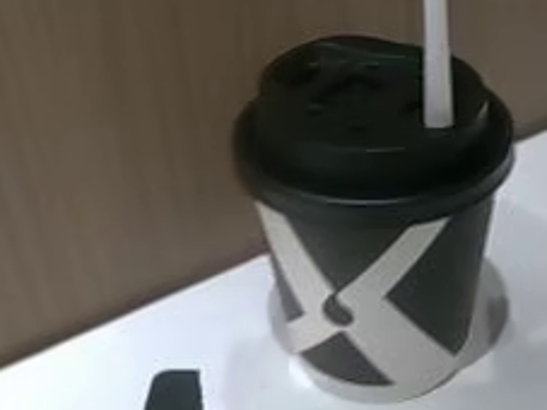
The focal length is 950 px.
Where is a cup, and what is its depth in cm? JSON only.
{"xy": [374, 227], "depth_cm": 26.5}
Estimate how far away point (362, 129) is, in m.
0.274
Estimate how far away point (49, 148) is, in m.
0.325
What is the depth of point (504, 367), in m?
0.345
